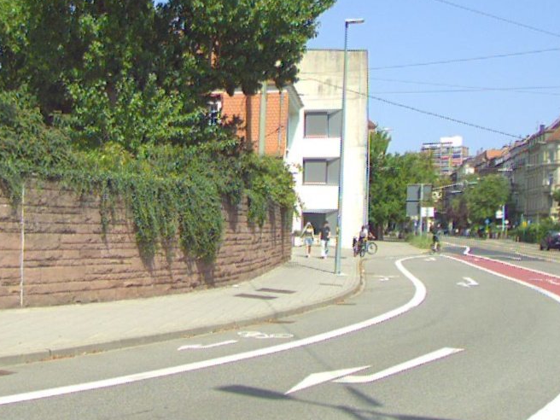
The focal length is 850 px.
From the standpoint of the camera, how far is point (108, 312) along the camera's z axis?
1417 cm

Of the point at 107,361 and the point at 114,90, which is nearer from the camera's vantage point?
the point at 107,361

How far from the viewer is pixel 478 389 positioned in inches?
363

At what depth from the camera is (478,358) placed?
11.5m

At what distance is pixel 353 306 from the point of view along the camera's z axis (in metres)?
19.2

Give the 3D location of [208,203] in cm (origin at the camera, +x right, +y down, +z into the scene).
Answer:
(-165, -15, 1990)

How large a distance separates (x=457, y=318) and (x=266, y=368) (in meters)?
7.50

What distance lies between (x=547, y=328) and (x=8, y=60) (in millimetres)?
20862

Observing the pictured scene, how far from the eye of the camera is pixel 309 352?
37.7ft

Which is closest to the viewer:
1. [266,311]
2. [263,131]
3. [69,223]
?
[69,223]

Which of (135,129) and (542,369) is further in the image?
(135,129)

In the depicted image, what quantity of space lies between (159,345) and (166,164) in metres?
9.23

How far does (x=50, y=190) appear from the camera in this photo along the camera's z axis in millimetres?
14916

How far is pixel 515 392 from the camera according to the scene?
9.14m

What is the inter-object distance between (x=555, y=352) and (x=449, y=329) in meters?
2.59

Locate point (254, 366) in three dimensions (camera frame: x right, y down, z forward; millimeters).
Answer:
(-308, 1759, 10102)

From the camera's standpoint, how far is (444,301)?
20713 mm

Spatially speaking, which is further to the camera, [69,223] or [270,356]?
[69,223]

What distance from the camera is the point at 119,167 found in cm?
1809

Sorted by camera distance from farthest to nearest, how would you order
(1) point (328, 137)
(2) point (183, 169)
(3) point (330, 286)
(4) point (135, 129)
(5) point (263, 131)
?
(1) point (328, 137), (5) point (263, 131), (4) point (135, 129), (3) point (330, 286), (2) point (183, 169)

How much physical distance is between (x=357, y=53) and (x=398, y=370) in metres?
55.2

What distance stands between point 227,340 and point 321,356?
1754 mm

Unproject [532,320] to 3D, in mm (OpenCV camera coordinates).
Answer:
(4327, 1917, 16797)
